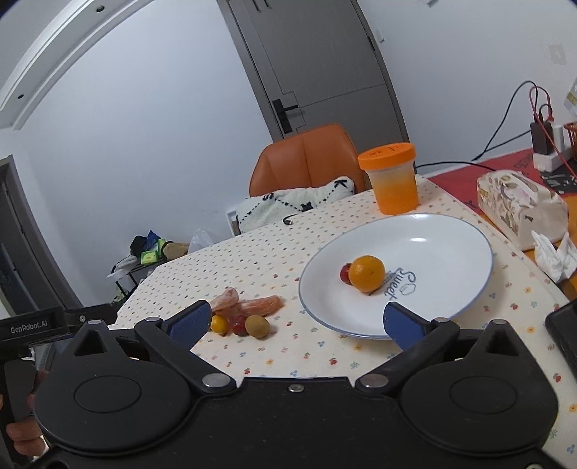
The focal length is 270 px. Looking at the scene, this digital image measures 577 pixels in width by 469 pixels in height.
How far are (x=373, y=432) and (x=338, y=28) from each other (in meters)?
1.975

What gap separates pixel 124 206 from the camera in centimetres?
185.1

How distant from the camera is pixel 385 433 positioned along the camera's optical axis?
0.040m

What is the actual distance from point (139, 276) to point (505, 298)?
2.361 m

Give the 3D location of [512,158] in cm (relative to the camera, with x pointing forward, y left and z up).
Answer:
(47.4, -52.0, 19.2)

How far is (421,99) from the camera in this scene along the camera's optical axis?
1.241 meters

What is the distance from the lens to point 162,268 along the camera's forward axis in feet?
2.096

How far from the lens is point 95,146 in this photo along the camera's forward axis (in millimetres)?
1639

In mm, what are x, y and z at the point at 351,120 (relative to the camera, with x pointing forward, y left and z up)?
(1643, -363, 777)

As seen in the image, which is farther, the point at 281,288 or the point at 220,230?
the point at 220,230

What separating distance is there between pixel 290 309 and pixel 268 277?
0.319ft

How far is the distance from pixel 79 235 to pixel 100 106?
1212 millimetres

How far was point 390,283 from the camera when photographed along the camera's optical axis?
0.284 metres

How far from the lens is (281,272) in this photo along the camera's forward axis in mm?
407

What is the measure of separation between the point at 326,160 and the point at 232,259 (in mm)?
614

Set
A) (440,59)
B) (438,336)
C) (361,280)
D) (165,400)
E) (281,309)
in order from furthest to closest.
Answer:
(440,59)
(281,309)
(361,280)
(438,336)
(165,400)

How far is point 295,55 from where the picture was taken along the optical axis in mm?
1460

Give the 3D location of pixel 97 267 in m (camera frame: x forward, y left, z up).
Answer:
(2.072, 1.915, -0.280)

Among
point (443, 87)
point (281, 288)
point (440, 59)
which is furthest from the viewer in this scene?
point (443, 87)

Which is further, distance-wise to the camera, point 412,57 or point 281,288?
point 412,57

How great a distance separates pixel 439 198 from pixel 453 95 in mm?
887

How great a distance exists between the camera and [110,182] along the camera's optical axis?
1768mm

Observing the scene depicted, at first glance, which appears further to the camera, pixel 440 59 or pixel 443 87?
pixel 443 87
